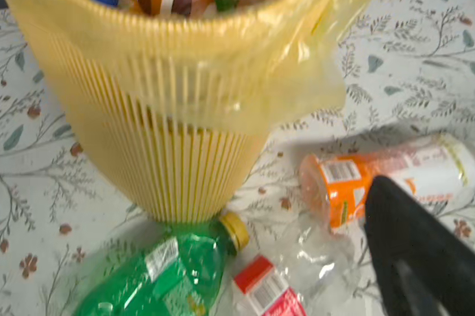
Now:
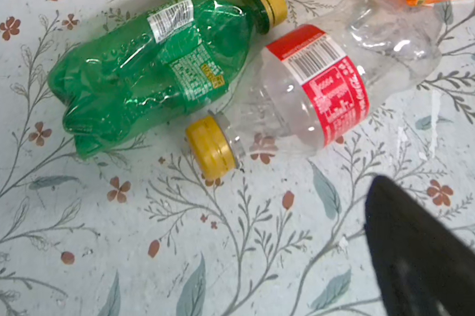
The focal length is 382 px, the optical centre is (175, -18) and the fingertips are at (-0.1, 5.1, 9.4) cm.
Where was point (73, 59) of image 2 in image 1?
[87, 303]
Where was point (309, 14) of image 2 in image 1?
[267, 232]
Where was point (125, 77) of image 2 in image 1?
out of view
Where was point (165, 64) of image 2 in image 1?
[159, 298]
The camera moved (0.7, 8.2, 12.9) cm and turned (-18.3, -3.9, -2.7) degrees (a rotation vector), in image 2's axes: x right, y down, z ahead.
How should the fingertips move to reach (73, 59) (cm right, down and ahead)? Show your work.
Same point in image 1: (87, 303)
Lens distortion: small, but non-square pixels can throw off triangulation
Estimated depth ≈ 21.9 cm
Right of the camera ≈ -5.9 cm
Down from the camera ≈ 4.1 cm
Offset = (right, down, depth) − fingertips = (-5.9, 4.1, 21.9) − (-0.1, 5.1, 9.4) = (-5.8, -1.0, 12.5) cm
Would closing now pinch that exact spot? no
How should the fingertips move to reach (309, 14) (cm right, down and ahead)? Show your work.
Same point in image 1: (267, 232)
Lens distortion: small, but non-square pixels can throw off triangulation
Estimated depth ≈ 28.4 cm
Right of the camera = (x − centre x) × depth / focal length = (309 − 175) × 28.4 / 382 = 10.0 cm
Down from the camera = (y − centre y) × depth / focal length = (14 − (-18)) × 28.4 / 382 = 2.4 cm
Offset = (right, down, depth) − fingertips = (10.0, 2.4, 28.4) − (-0.1, 5.1, 9.4) = (10.1, -2.7, 19.0) cm
Would closing now pinch that exact spot? no
